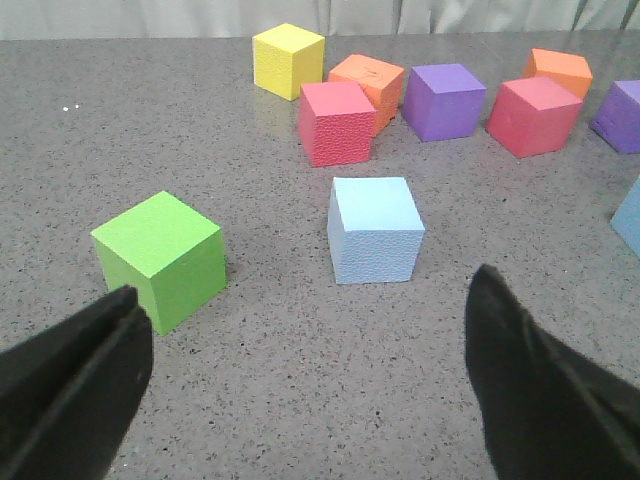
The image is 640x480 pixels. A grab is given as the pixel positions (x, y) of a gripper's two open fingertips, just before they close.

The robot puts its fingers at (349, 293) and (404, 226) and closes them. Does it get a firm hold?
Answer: No

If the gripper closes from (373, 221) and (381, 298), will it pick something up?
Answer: No

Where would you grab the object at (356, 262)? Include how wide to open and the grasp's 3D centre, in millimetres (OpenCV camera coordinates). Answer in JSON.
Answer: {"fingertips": [[318, 214], [425, 247]], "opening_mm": 88, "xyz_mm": [40, 10, 389]}

